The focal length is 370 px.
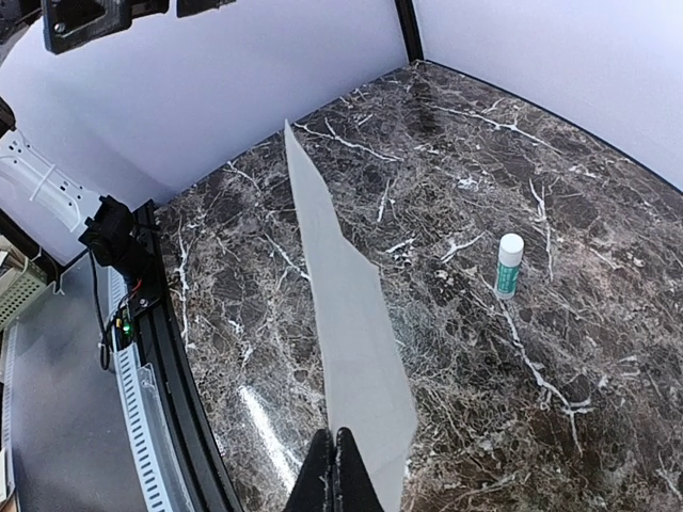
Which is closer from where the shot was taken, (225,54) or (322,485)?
(322,485)

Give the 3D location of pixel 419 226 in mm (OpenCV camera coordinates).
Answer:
(116, -40, 471)

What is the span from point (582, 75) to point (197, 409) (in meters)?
0.749

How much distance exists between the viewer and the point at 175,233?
0.630 meters

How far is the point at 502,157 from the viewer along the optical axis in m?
0.503

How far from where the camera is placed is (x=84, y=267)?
672 millimetres

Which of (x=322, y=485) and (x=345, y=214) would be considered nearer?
(x=322, y=485)

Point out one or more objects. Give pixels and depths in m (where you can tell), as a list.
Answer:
- letter (352,320)
- marble (508,264): 0.322 m

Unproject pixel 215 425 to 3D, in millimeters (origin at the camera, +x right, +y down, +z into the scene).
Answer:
(-136, 197, 384)

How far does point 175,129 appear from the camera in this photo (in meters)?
0.666

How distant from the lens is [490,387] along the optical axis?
324 millimetres

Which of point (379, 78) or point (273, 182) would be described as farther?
point (379, 78)

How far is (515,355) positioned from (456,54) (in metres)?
0.661

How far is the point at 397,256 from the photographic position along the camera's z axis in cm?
45.5

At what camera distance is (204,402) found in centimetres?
40.6

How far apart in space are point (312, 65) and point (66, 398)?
0.808 m

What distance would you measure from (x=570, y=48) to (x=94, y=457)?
3.119ft

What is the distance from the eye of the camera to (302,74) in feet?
2.386
